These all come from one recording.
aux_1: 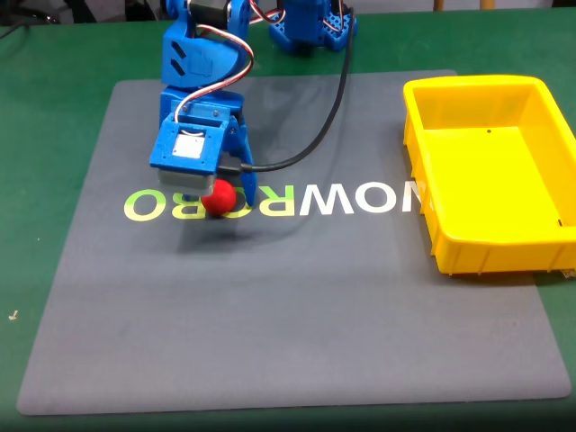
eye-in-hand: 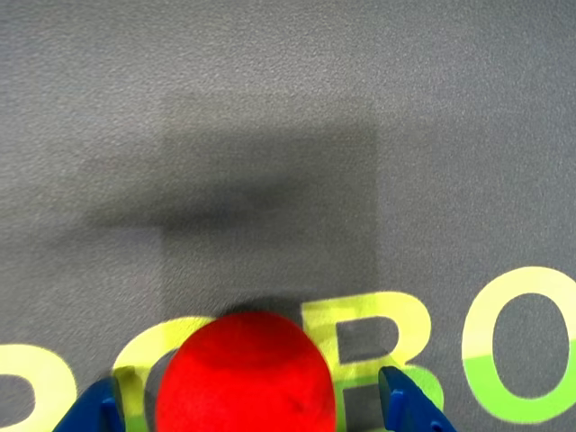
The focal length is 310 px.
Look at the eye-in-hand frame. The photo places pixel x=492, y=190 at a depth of 3.5 in.
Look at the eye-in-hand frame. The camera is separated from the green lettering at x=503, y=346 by 3.4 in.
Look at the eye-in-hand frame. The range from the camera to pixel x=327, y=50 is 3.3 in.
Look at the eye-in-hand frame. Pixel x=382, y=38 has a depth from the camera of 3.4 in.
